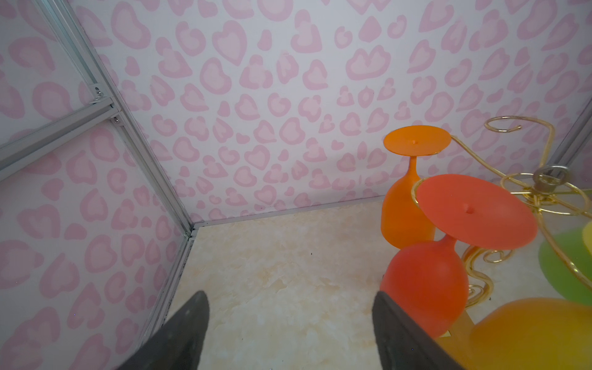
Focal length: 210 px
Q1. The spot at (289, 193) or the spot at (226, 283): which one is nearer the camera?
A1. Should be the spot at (226, 283).

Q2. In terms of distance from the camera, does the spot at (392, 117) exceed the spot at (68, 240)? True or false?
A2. True

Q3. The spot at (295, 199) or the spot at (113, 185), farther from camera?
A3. The spot at (295, 199) is further.

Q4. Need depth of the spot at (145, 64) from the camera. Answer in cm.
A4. 46.0 centimetres, roughly.

